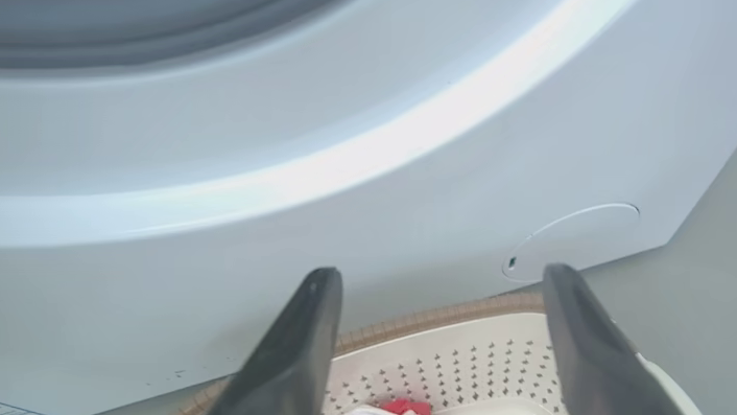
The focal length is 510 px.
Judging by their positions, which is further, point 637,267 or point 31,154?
point 637,267

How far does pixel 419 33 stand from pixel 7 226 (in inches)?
8.16

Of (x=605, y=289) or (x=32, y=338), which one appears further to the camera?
(x=605, y=289)

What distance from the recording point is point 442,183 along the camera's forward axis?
286 mm

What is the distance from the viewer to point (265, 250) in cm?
30.5

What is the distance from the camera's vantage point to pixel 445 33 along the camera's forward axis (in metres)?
0.235

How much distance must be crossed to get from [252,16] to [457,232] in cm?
18.1

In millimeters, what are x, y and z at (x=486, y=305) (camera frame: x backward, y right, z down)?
(-311, 73, 61)

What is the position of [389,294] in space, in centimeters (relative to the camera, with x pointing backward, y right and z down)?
(-38.5, 1.6, 6.5)

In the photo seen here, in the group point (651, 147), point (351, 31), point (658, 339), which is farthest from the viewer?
point (658, 339)

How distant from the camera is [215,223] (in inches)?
10.91

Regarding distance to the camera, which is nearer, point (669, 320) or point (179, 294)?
point (179, 294)

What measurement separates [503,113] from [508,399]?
0.254 metres

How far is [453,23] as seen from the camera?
9.10 inches

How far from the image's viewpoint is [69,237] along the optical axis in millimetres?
267

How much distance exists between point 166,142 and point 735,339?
47.4 cm

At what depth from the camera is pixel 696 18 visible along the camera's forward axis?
0.731ft

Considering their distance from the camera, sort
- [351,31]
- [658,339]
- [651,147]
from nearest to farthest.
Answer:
1. [351,31]
2. [651,147]
3. [658,339]

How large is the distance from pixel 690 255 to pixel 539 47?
1.160ft

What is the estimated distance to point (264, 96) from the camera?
246 mm

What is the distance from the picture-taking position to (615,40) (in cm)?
22.5

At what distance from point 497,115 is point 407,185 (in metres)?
0.062

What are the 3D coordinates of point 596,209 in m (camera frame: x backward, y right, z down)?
(-0.348, 0.162, 0.001)
